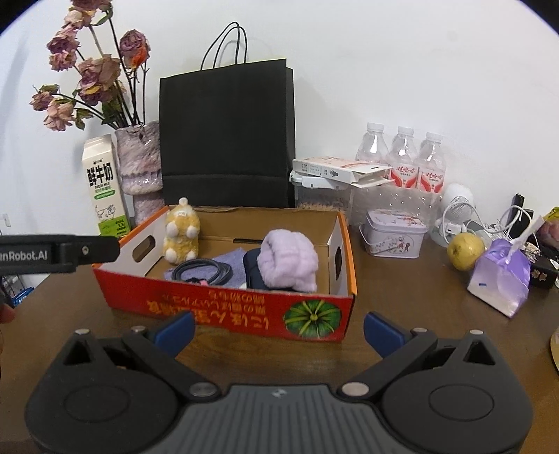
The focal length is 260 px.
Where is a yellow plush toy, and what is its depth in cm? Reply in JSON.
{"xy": [182, 236], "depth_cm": 37.0}
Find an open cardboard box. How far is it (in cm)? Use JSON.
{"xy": [224, 313], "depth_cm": 27.1}
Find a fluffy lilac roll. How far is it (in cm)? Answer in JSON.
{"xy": [288, 262], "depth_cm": 26.4}
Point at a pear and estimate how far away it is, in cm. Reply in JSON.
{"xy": [466, 251], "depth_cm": 35.6}
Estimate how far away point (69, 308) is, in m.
0.304
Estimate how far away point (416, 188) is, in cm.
44.6
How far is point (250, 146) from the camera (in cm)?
40.6
